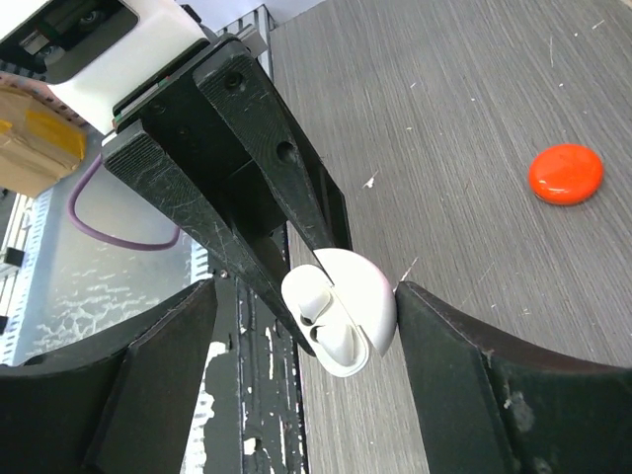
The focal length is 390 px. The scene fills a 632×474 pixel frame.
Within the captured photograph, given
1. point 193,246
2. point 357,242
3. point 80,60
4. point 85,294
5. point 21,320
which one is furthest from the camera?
point 21,320

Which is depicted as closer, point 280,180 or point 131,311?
point 280,180

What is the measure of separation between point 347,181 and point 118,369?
0.352 m

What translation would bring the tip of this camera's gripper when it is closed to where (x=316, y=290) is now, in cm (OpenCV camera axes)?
(0.4, 0.1, 0.3)

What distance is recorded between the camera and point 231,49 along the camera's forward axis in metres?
0.139

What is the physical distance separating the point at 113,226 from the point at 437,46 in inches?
19.30

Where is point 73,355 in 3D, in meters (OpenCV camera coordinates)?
(-0.048, 0.023, 0.077)

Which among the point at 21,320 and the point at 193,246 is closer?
the point at 193,246

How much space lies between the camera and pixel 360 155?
0.413 metres

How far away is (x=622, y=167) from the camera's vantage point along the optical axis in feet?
0.964

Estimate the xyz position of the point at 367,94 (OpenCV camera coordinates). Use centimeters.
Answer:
(6.5, -16.8, 44.1)

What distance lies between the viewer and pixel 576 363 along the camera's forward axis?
69 mm

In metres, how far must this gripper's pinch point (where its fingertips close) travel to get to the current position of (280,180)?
0.045

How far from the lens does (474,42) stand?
399 mm

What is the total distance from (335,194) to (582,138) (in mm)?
242

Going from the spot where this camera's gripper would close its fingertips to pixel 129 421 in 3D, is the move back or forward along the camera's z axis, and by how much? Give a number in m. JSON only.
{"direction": "back", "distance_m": 0.068}

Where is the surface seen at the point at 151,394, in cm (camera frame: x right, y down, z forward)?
(-3.8, 3.6, 9.1)

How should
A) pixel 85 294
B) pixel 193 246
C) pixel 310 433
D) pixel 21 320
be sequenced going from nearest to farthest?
pixel 310 433, pixel 193 246, pixel 85 294, pixel 21 320

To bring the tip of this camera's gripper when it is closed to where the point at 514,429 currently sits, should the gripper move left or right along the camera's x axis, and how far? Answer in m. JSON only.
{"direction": "right", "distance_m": 0.035}

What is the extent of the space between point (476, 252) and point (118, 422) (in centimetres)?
30.3

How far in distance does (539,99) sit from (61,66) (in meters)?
0.366

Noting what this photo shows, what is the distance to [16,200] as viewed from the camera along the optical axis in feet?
2.368

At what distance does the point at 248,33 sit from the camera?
0.510 ft

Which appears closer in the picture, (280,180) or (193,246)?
(280,180)

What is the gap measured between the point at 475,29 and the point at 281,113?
35.8cm

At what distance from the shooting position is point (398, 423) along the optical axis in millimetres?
300

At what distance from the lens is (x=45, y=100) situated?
2.099 ft
